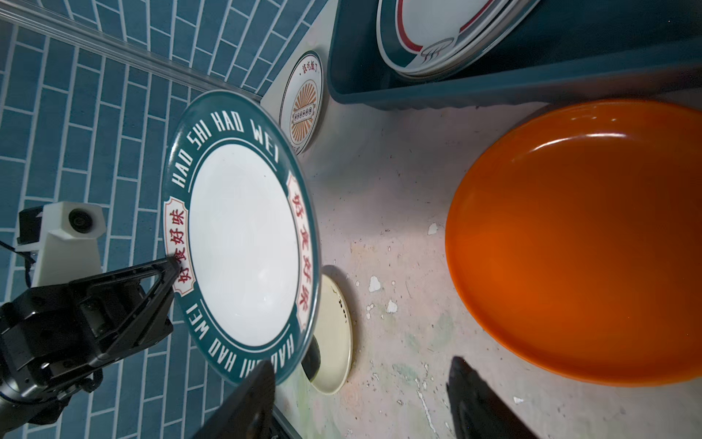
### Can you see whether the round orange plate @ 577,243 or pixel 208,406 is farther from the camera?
Pixel 208,406.

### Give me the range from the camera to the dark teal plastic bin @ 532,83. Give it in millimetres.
119 mm.

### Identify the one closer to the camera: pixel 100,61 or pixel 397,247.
Pixel 397,247.

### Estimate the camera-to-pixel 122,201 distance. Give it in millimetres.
565 mm.

